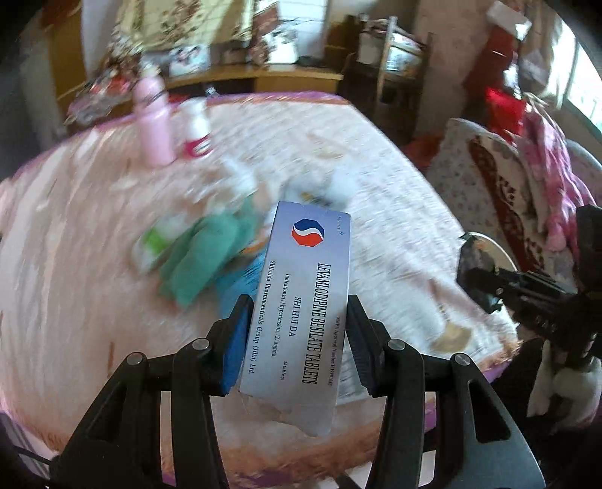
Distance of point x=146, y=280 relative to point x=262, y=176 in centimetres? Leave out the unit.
22.9
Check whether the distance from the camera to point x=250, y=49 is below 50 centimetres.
no
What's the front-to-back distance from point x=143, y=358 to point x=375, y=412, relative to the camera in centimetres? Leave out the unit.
10.6
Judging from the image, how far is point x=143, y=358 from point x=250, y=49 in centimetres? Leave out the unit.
156.3
